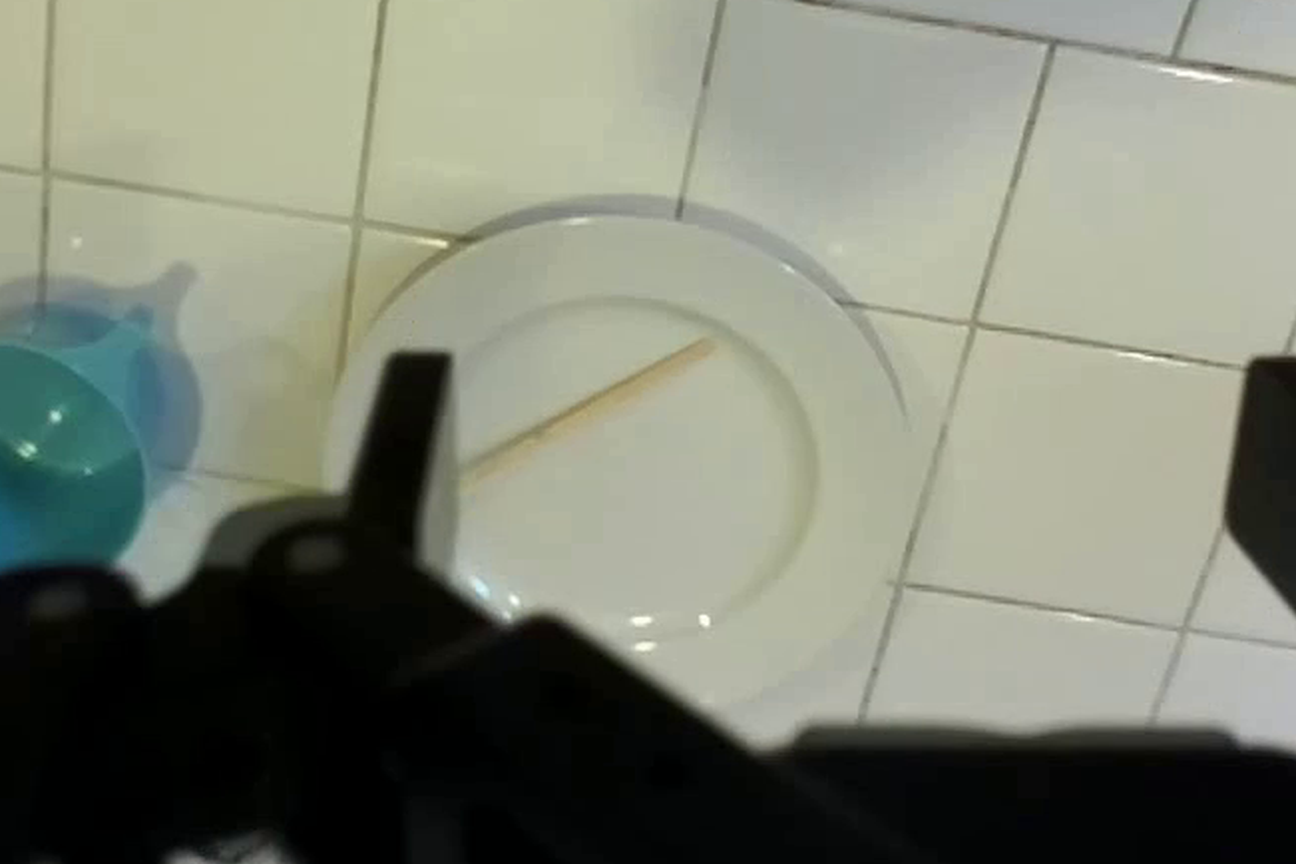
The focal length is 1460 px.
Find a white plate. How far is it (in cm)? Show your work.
Position in the image: (699, 526)
Edge pixels: (379, 322), (897, 550)
Apparent size = √((897 - 379)² + (550 - 322)²) = 566 px
True size ≈ 20.6 cm
Depth = focal length · true size / apparent size = 1460 · 20.6 / 566 = 53.1 cm
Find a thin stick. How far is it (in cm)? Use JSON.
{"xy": [681, 357], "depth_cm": 51.9}
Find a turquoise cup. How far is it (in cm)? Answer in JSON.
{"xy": [8, 417], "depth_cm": 54.5}
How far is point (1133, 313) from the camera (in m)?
0.518
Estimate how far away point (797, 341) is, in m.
0.509
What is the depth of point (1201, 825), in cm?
8.9
